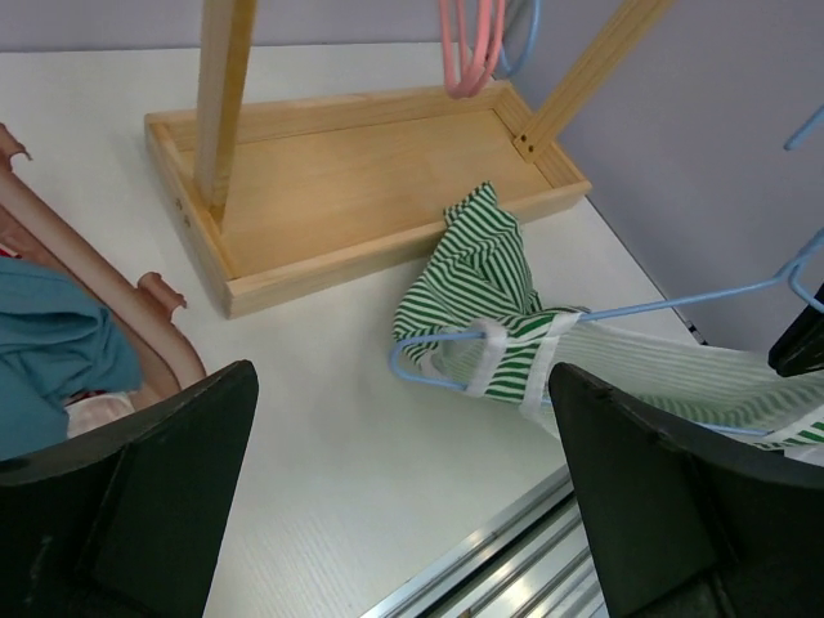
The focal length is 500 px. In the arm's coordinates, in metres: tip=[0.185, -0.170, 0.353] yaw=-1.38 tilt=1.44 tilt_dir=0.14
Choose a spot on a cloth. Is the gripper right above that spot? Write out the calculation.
Cloth: pixel (473, 286)
Spot straight below the gripper: (262, 539)
Error right in the image ≈ 0.188 m
Error up in the image ≈ 0.277 m
Image right, in the arm's axes = (cos(yaw), sin(yaw)) = (cos(-1.38), sin(-1.38)) = (0.190, -0.982)
Image up, in the arm's axes = (-sin(yaw), cos(yaw)) = (0.982, 0.190)
Move = error right × image right + error up × image up = 0.188 × (0.190, -0.982) + 0.277 × (0.982, 0.190) = (0.308, -0.132) m
Target = tip + move = (0.185, -0.170) + (0.308, -0.132) = (0.493, -0.302) m
Length of the move = √(0.308² + (-0.132)²) = 0.335 m
Lined up (within 0.02 m)? 0.335 ≥ 0.02, so no
